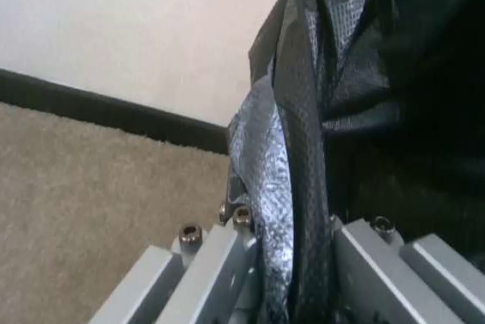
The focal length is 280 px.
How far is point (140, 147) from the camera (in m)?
0.53
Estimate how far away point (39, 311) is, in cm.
34.8
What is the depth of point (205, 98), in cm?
51.2
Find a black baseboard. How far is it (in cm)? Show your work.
Pixel: (14, 89)
Endpoints: (96, 123), (103, 95)
Apparent size = √((103 − 96)² + (123 − 95)²) = 29 px
Real size ≈ 5.0 cm
Distance from the camera = focal length × real size / apparent size = 280 × 5.0 / 29 = 48.3 cm
